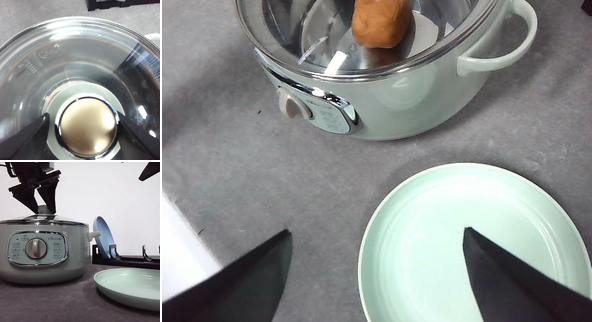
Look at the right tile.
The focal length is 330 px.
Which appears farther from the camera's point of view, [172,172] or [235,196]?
[172,172]

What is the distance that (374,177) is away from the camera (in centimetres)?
36.5

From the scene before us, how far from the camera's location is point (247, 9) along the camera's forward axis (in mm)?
300

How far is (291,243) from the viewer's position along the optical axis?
0.128 m

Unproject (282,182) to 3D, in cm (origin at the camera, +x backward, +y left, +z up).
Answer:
(-38.2, 10.9, -2.5)

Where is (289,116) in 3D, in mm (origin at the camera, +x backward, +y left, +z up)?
(-309, 82, 42)

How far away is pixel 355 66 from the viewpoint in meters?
0.376

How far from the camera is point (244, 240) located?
36.8 cm

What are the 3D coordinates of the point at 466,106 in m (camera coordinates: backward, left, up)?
(-0.372, -0.100, 0.061)

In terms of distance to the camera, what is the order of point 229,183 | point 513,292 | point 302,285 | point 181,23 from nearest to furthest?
point 513,292, point 302,285, point 229,183, point 181,23

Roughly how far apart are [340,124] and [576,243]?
0.232m

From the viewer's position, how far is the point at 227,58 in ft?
1.503

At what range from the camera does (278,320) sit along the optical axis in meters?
0.334

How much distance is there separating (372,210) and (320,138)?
0.108 metres

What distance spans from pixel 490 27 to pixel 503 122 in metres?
0.128

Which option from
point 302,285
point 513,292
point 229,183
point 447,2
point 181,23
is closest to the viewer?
point 513,292

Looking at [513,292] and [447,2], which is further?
[447,2]

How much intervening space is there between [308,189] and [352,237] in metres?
0.075

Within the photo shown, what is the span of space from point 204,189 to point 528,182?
35.7 cm

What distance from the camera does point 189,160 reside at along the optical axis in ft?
1.361

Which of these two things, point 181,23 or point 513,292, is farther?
point 181,23

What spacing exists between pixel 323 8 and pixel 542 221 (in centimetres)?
33.5

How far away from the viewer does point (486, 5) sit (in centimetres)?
25.0
